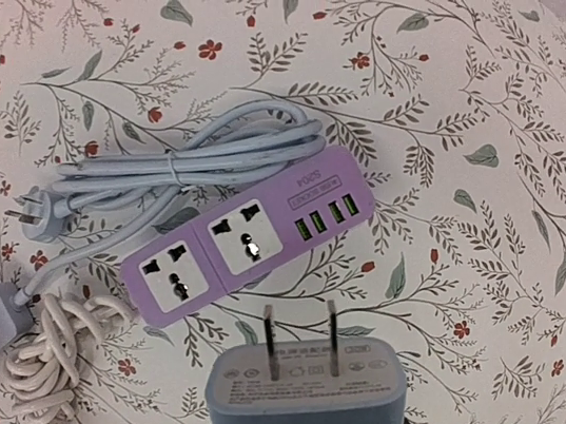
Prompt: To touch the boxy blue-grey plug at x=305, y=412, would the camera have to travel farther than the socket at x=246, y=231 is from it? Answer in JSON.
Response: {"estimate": "no"}

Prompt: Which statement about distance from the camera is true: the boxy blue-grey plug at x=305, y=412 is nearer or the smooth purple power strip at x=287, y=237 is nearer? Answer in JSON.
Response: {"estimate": "the boxy blue-grey plug is nearer"}

